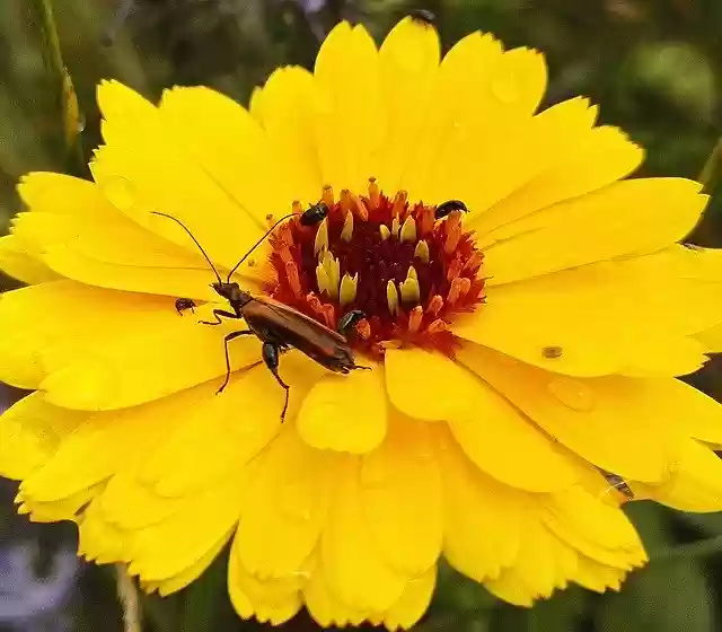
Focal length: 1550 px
For this image, determine the depth of the beetle @ column 279, row 317. No need to be exact. Say it as you would aloud. Ten centimetres
How long is the yellow petal @ column 597, row 321 physically? No need to be exact. Say it as you would aloud. Two centimetres
Checking: how far is the flower disc florets from my camera right now? No need to be exact. Say it as you would aloud. Eleven centimetres
Width of the yellow petal @ column 597, row 321 greater than 2 centimetres? Reply YES or NO. NO
Does the flower disc florets surpass 4 centimetres in width? Reply YES or NO. NO
